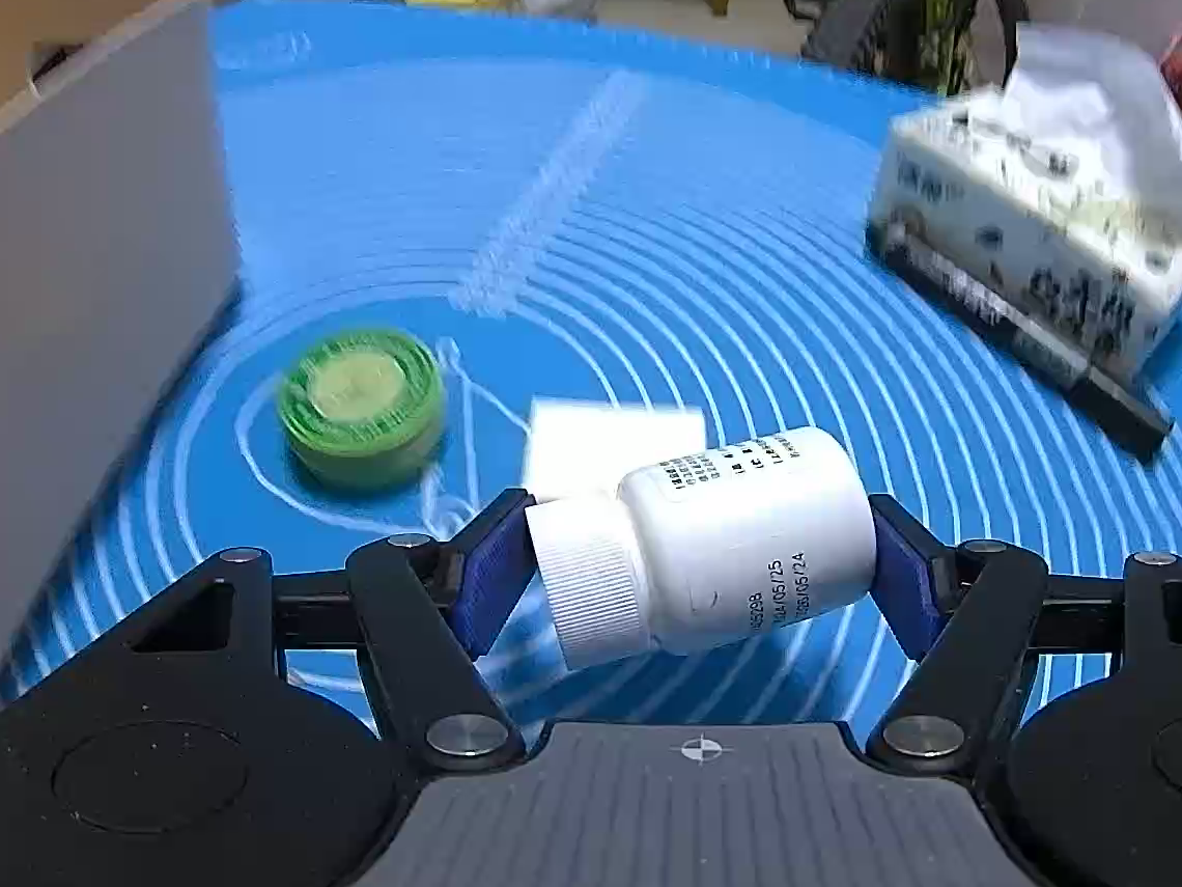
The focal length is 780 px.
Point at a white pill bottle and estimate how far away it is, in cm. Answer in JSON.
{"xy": [716, 538], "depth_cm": 11.6}
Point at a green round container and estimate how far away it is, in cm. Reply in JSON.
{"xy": [364, 409], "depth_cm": 19.7}
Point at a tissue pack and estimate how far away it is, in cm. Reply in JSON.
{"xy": [1038, 227], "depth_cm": 26.6}
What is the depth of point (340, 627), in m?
0.08
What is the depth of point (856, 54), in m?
0.52
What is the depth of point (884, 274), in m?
0.31
